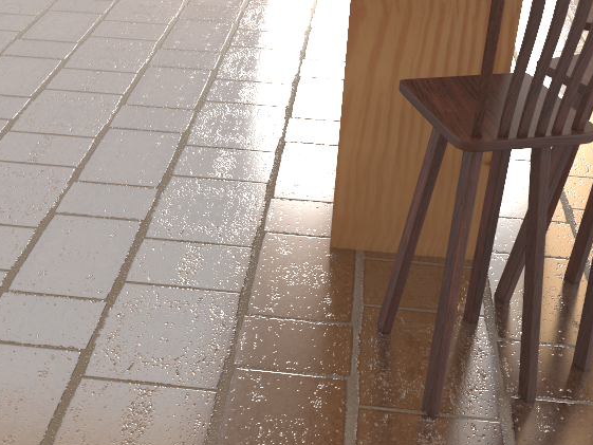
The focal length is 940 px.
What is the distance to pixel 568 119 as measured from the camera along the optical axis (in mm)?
2437

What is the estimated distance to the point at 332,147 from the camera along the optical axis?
4.23 metres

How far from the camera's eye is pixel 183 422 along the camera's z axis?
2614 millimetres

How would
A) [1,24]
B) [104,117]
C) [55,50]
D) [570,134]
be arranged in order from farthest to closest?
[1,24], [55,50], [104,117], [570,134]

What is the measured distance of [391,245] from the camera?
11.3ft

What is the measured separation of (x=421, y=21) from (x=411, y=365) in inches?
43.0

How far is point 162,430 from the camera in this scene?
2582 mm

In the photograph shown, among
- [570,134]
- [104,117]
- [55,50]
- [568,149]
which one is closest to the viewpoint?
[570,134]

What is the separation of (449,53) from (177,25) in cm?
287

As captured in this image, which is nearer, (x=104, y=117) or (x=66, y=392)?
(x=66, y=392)

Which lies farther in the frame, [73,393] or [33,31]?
[33,31]

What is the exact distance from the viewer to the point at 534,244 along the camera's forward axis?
8.46 ft

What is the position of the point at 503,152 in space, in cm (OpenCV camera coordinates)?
(58, -20, 269)

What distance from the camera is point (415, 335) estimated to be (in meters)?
3.03

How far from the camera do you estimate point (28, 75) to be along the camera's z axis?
189 inches

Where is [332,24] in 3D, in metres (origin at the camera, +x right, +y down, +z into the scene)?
(0.22, -1.20, 5.75)

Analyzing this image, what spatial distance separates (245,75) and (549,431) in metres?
2.83

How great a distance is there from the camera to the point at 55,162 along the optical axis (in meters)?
3.97

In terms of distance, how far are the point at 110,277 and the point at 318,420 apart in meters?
0.98

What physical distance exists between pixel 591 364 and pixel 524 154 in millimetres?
1532

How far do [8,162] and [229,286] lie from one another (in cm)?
133

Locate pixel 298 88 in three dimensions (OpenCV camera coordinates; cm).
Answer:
(1, -69, 483)

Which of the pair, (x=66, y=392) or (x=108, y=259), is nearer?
(x=66, y=392)
